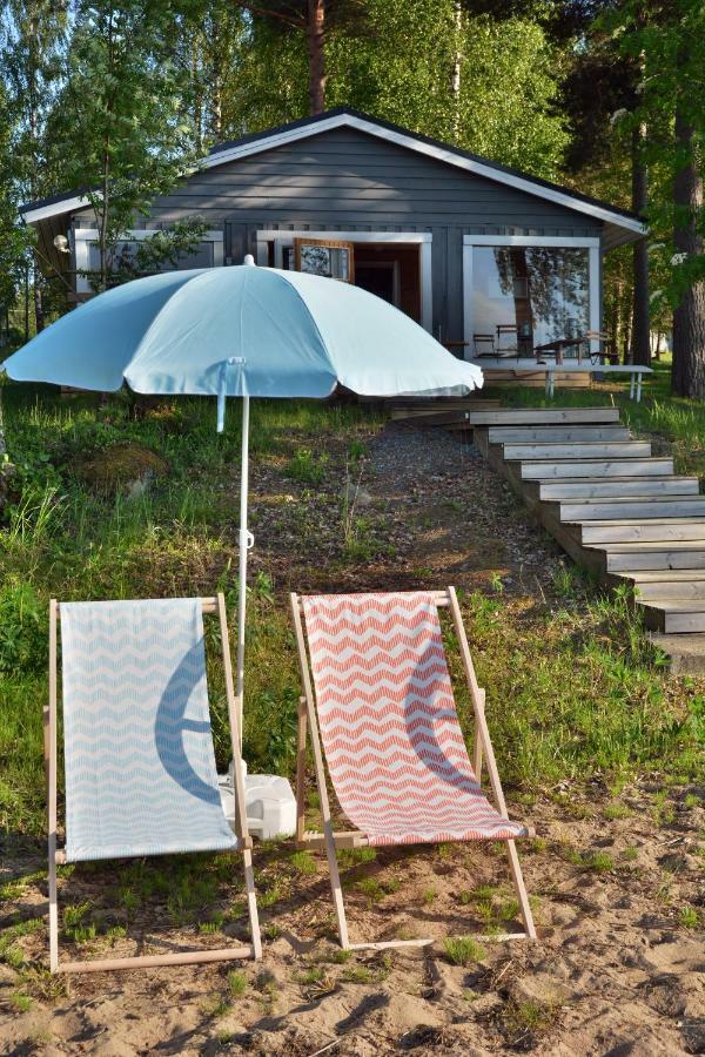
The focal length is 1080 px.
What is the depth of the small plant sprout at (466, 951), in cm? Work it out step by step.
Edges: (443, 951), (484, 951)
Real size ≈ 13.9 cm
Apparent size = 484 − 443 = 41 px
Depth = focal length × real size / apparent size = 1080 × 13.9 / 41 = 366.1 cm
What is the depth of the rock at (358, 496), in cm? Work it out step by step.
Edges: (343, 489), (372, 498)
Real size ≈ 24.9 cm
Apparent size = √((372 − 343)² + (498 − 489)²) = 30 px
Depth = focal length × real size / apparent size = 1080 × 24.9 / 30 = 896.4 cm
